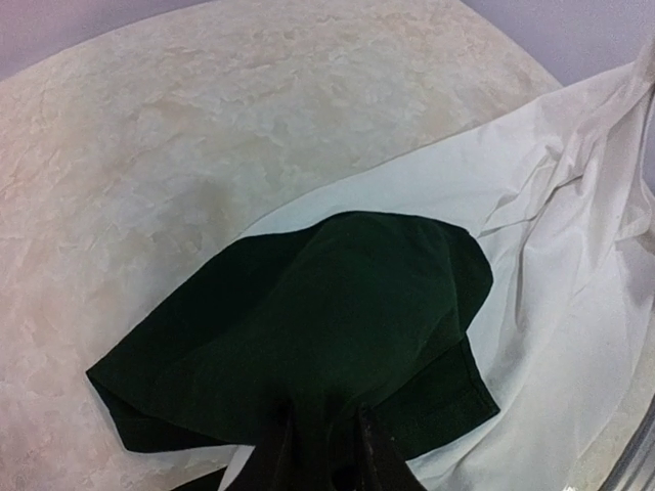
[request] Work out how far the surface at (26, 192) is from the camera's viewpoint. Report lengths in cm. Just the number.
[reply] 22.8
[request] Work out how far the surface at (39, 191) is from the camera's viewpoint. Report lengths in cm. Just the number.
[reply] 23.1
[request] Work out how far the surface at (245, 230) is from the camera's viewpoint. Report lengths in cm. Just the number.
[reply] 24.1
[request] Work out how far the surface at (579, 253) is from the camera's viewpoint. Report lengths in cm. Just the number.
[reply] 26.8
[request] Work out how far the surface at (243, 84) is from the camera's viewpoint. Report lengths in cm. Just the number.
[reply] 31.1
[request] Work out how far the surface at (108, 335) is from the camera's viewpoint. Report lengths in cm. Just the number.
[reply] 19.3
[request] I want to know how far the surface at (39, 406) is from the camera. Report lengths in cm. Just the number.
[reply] 16.1
